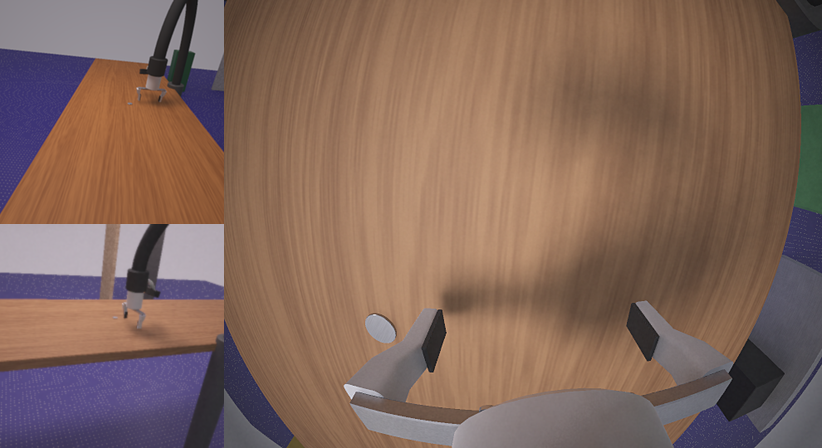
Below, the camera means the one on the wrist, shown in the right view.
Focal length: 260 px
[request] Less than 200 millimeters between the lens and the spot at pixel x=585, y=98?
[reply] yes
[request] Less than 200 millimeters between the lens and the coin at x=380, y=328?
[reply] yes
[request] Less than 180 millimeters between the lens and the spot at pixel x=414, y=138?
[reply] yes
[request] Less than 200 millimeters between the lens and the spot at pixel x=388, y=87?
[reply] yes
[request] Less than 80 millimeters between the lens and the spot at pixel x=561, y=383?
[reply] no
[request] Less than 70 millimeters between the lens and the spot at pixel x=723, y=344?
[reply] no
